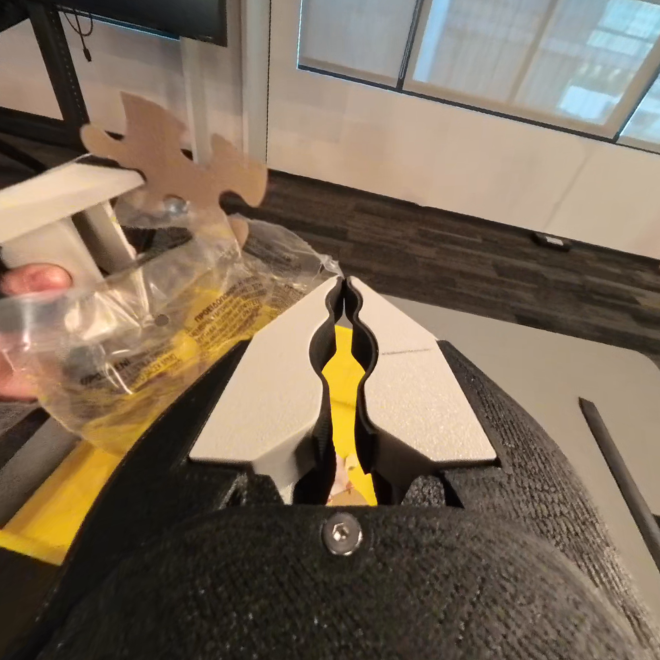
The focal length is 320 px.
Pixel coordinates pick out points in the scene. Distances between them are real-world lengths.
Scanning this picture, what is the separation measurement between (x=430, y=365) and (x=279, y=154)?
109.42 inches

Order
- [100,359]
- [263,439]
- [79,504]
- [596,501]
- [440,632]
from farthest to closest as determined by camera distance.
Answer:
[596,501] > [79,504] > [100,359] > [263,439] > [440,632]

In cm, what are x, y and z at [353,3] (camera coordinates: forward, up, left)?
(186.2, 203.1, -15.0)

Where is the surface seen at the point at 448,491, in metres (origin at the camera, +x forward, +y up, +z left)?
(0.061, -0.029, -0.022)

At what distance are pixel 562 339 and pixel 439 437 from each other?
22.46 inches

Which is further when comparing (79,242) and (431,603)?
(79,242)

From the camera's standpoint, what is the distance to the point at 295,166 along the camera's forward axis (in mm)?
2494

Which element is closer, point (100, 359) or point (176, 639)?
point (176, 639)

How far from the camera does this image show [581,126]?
6.817 feet

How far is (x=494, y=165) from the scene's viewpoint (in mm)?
2265

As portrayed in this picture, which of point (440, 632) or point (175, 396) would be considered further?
point (175, 396)

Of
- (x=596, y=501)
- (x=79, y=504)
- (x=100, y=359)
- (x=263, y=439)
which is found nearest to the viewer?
(x=263, y=439)

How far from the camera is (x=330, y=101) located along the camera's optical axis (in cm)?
216.9

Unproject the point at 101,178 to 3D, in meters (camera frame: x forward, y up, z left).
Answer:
(0.132, 0.062, 0.092)

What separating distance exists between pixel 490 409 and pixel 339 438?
0.284m

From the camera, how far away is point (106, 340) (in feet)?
0.447

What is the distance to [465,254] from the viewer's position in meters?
2.145

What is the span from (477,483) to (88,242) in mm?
210

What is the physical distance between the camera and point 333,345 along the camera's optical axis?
0.111 meters

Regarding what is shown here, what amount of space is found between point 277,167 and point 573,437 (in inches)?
105.05

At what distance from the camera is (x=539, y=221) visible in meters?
2.469

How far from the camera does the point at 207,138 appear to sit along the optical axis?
2.238 meters

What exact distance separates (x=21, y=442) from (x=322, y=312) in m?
0.801
